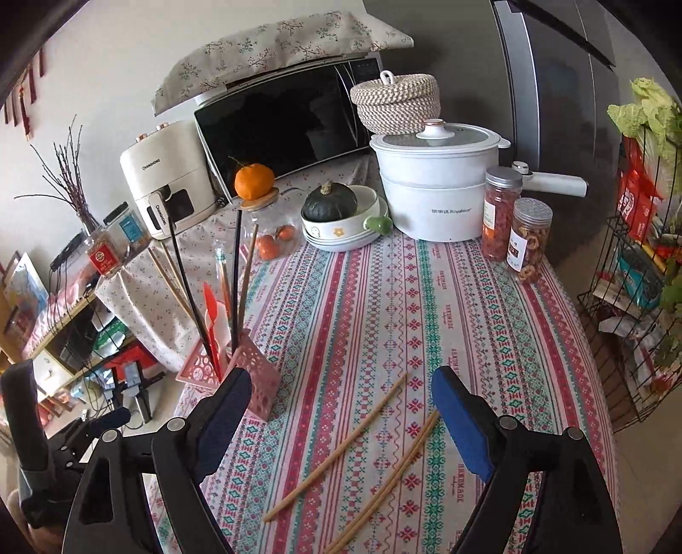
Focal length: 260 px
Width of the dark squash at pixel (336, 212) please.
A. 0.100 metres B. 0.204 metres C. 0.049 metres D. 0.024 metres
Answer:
A.
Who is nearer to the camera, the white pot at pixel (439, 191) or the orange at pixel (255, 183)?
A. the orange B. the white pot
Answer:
B.
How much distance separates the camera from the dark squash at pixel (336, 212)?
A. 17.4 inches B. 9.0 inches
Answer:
A.
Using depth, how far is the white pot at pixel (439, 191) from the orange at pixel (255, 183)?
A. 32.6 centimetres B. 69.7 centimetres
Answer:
A.
